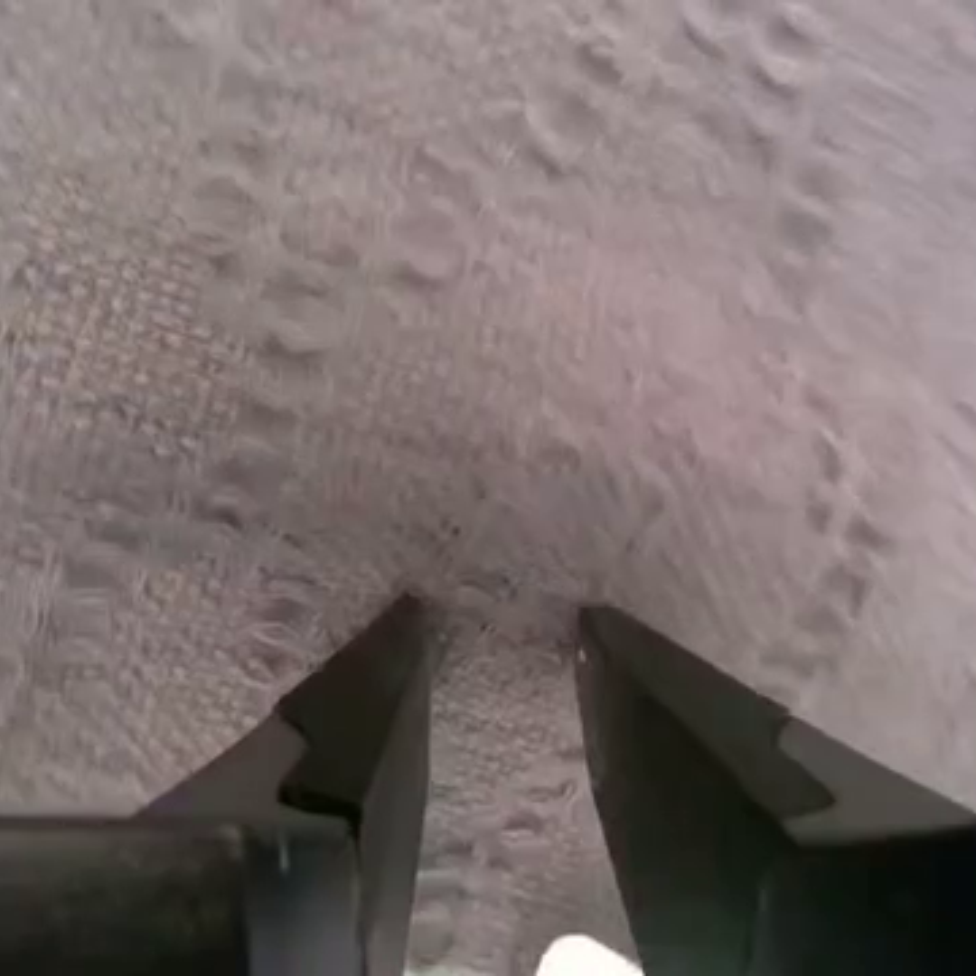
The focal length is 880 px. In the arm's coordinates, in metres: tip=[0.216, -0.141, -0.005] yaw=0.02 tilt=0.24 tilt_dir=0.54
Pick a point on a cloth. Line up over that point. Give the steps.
Cloth: pixel (492, 681)
Going straight down, the gripper lands at: (492, 638)
Error right in the image ≈ 0.000 m
Error up in the image ≈ -0.006 m
Image right, in the arm's axes = (cos(yaw), sin(yaw)) = (cos(0.02), sin(0.02)) = (1.000, 0.020)
Image up, in the arm's axes = (-sin(yaw), cos(yaw)) = (-0.020, 1.000)
Move = error right × image right + error up × image up = 0.000 × (1.000, 0.020) + (-0.006) × (-0.020, 1.000) = (0.000, -0.006) m
New position = tip + move = (0.216, -0.141) + (0.000, -0.006) = (0.216, -0.147) m
Distance to move = √(0.000² + (-0.006)²) = 0.006 m
Lined up before moving (within 0.02 m)? 0.006 < 0.02, so yes
